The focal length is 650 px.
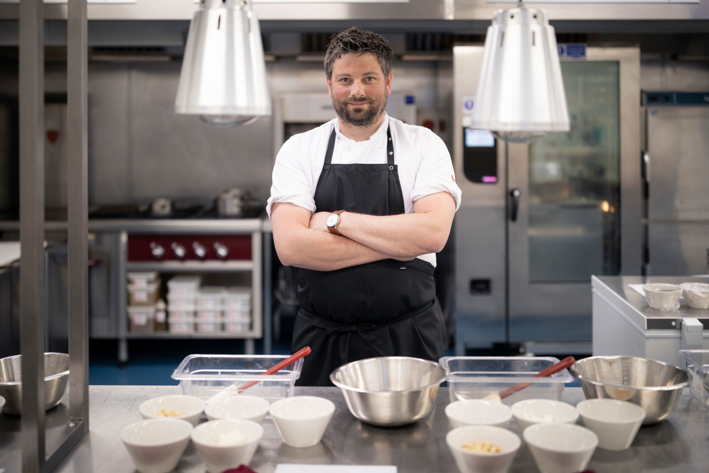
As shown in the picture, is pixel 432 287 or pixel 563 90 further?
pixel 432 287

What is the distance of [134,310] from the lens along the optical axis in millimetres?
4238

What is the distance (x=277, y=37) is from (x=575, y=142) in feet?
7.50

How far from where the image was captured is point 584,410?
4.40 feet

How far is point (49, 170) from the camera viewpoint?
498 cm

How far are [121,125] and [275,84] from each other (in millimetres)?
1252

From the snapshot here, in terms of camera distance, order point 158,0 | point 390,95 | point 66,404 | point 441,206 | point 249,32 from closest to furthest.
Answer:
point 249,32
point 66,404
point 441,206
point 158,0
point 390,95

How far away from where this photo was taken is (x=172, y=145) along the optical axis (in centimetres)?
512

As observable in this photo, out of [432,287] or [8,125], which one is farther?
[8,125]

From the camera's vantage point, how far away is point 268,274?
4336 millimetres

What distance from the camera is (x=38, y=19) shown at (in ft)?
3.49

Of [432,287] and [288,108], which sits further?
[288,108]

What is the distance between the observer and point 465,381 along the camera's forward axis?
141 centimetres

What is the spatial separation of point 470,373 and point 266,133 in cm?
395

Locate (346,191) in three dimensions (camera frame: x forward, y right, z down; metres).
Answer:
(2.12, -0.03, -0.15)

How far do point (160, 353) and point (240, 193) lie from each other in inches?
50.5

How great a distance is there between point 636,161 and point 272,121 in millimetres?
2665

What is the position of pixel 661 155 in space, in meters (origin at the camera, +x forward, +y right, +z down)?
(4.28, 2.02, -0.53)

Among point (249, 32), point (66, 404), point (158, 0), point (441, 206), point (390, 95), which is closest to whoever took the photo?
point (249, 32)

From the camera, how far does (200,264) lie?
4.26 m

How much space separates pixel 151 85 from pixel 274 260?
5.51ft

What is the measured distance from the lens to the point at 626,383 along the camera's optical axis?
60.0 inches

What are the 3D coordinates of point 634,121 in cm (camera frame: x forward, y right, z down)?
(420, 181, -74)
